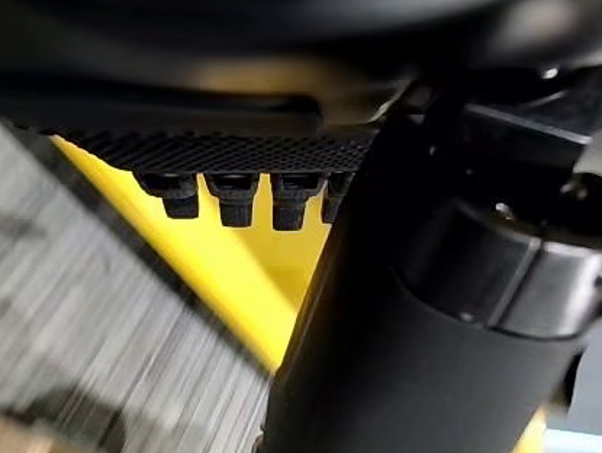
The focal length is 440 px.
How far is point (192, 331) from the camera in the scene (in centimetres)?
89.9

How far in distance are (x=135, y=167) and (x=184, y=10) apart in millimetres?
66

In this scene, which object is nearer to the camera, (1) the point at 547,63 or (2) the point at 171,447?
(1) the point at 547,63

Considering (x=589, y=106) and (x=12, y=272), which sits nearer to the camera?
(x=589, y=106)

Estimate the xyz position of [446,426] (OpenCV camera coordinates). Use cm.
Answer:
(2.4, 3.4, 7.4)

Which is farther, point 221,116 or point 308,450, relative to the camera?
point 308,450

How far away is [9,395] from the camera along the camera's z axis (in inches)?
23.70

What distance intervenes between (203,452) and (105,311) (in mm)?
426

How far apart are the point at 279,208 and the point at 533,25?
131mm

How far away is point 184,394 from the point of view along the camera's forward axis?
88.3 centimetres

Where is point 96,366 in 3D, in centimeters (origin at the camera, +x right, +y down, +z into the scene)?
(-35.1, 24.1, 71.6)

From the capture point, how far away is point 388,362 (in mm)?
73

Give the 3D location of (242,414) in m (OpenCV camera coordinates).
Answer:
(-0.142, 0.464, 1.042)

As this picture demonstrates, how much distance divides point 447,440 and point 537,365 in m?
0.02

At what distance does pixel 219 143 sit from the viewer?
0.10 m

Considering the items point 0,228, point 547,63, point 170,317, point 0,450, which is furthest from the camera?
point 170,317

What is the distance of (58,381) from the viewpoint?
66.3 centimetres

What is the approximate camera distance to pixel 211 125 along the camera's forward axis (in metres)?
0.07

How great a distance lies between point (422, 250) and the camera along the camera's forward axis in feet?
0.21

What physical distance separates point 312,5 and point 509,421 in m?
0.07

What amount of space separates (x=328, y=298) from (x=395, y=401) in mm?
21

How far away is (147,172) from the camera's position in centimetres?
11.0

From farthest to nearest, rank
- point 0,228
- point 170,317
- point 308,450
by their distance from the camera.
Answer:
point 170,317 > point 0,228 > point 308,450
